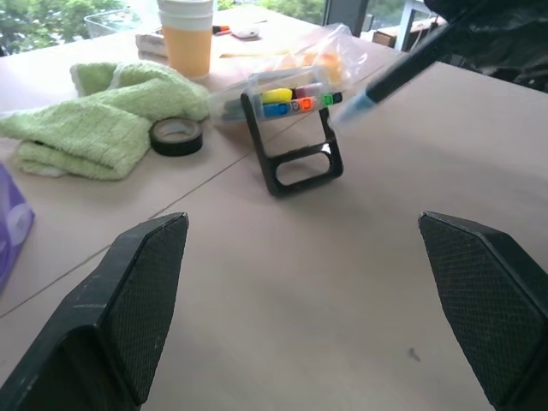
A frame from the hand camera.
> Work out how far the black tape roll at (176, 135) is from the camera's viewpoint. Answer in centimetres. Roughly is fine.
33 centimetres from the camera.
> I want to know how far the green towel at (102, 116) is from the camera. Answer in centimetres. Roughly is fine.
Roughly 29 centimetres from the viewpoint.
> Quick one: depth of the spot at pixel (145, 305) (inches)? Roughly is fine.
That's 3 inches.
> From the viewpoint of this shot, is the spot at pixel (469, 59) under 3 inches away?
No.
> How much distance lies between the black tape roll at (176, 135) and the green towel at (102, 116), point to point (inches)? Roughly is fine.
3 inches
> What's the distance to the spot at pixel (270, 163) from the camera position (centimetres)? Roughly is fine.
28 centimetres or so.
